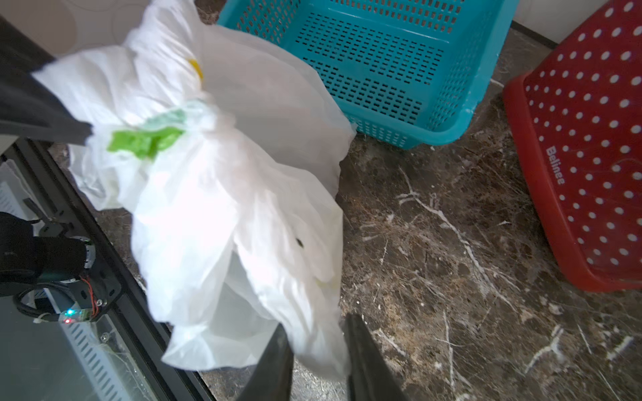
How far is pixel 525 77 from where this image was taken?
0.308m

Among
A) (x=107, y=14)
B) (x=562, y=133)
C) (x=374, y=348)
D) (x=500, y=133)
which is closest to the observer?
(x=374, y=348)

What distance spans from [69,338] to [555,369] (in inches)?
27.29

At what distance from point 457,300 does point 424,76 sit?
1.057 ft

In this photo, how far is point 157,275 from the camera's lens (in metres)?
0.077

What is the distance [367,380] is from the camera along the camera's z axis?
6.4 cm

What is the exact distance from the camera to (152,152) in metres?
0.075

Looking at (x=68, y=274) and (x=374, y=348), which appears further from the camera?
(x=68, y=274)

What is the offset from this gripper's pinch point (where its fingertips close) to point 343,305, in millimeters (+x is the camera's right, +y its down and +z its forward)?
(32, 89, 219)

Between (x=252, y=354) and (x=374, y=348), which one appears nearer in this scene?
(x=374, y=348)

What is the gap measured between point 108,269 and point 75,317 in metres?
0.076

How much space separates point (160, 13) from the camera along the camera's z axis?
0.264ft

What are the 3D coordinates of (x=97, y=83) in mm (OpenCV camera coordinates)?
(-74, -36, 75)

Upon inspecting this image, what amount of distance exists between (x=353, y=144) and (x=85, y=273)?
0.479 m

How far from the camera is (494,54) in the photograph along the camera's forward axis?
251 millimetres

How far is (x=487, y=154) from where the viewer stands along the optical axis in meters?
0.333

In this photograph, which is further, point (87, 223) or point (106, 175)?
point (87, 223)

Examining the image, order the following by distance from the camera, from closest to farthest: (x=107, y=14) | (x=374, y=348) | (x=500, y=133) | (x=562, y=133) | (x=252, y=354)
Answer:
(x=374, y=348)
(x=252, y=354)
(x=562, y=133)
(x=500, y=133)
(x=107, y=14)

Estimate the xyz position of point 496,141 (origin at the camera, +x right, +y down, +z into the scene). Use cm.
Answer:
(26.5, -8.0, 33.5)

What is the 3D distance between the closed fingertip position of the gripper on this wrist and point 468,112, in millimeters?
256

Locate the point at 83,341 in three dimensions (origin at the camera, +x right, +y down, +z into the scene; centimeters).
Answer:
(-37.6, 21.0, 35.5)

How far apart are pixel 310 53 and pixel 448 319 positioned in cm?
45.1

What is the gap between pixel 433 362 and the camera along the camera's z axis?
0.944 ft

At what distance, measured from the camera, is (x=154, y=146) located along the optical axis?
2.96 inches

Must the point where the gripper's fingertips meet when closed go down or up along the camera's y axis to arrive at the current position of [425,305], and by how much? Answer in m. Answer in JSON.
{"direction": "down", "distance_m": 0.083}

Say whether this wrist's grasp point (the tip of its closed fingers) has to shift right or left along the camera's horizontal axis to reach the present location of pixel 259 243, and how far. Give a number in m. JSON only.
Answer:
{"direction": "left", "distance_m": 0.020}

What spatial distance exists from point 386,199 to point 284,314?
0.289 meters
